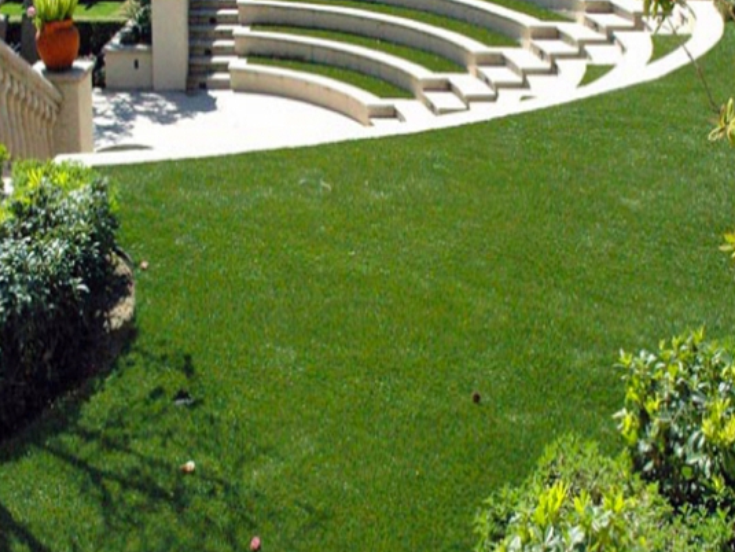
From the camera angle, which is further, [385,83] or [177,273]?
[385,83]

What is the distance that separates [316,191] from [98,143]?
23.5 feet

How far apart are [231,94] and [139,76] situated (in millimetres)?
1467

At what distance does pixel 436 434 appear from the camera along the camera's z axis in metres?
5.91

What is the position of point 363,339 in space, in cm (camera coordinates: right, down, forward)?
(-2, 32, 670)

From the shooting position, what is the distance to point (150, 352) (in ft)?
21.5

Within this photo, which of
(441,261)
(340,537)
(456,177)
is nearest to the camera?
(340,537)

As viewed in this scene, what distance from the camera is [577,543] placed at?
4.18 metres

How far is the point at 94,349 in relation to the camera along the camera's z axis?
21.7ft

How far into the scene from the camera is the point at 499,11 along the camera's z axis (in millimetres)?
16156

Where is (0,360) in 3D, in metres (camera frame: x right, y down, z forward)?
(-1.61, 0.37, 5.81)

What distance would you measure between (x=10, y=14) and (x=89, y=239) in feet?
54.5

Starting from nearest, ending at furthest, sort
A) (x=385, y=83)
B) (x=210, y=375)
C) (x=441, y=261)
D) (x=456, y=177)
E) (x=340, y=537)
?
(x=340, y=537), (x=210, y=375), (x=441, y=261), (x=456, y=177), (x=385, y=83)

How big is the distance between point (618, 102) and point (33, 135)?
5.16 metres

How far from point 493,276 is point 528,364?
103 cm

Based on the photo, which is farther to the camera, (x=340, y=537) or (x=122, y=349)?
(x=122, y=349)

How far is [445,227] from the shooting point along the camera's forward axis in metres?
8.09

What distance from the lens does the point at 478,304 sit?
7.08 metres

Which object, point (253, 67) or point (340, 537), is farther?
point (253, 67)

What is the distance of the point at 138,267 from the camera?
750cm

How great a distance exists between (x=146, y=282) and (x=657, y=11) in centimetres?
351

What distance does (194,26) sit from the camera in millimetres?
18800

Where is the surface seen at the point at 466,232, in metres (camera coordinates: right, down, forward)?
(0.60, -0.26, 8.01)
